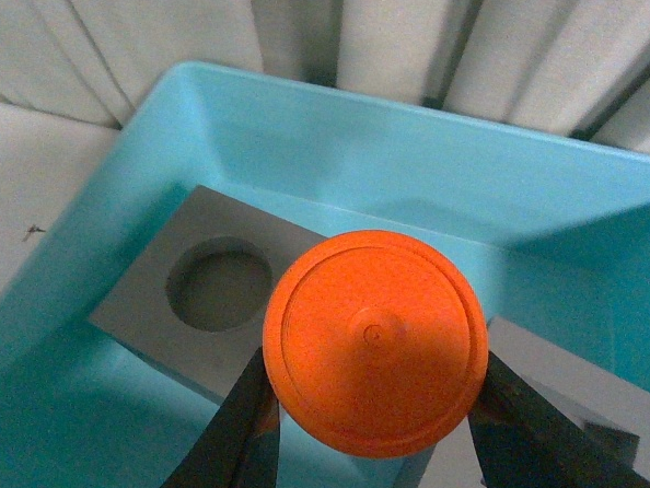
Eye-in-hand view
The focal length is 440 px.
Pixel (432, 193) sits 28.4 centimeters from the camera.
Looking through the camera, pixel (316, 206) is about 32.8 centimeters away.
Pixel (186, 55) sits 27.3 centimeters from the camera.
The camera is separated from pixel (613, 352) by 26.4 centimeters.
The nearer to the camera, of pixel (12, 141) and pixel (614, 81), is pixel (614, 81).
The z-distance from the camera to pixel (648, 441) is 17.2 centimeters.
